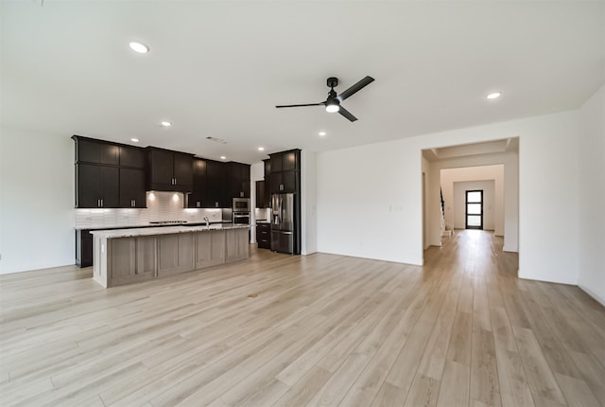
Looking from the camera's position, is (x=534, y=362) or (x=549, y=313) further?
(x=549, y=313)

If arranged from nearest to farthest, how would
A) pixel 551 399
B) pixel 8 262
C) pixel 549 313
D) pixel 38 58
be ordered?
pixel 551 399
pixel 38 58
pixel 549 313
pixel 8 262

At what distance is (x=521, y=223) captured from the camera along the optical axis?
4262 mm

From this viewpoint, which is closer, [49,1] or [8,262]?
[49,1]

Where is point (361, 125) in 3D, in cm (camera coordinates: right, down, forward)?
(110, -145, 443)

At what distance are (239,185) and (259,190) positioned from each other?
704 millimetres

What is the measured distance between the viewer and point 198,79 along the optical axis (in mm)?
2799

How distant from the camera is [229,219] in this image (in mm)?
8219

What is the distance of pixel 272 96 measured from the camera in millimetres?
3205

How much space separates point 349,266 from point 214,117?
3.92 metres

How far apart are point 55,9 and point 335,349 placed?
3.58 meters

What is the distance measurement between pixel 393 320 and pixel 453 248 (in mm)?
5692

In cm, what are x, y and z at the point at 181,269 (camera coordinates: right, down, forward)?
(-236, 128, 465)

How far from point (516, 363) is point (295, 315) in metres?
2.05

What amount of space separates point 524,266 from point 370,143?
3.78 metres

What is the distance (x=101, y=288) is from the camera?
3.80m

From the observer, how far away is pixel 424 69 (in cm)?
260

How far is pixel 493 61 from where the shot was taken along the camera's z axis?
8.10 feet

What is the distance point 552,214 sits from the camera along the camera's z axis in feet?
13.0

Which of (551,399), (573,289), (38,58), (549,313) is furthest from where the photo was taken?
(573,289)

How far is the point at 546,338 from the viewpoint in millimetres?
2336

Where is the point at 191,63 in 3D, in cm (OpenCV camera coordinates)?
(-115, -145, 248)
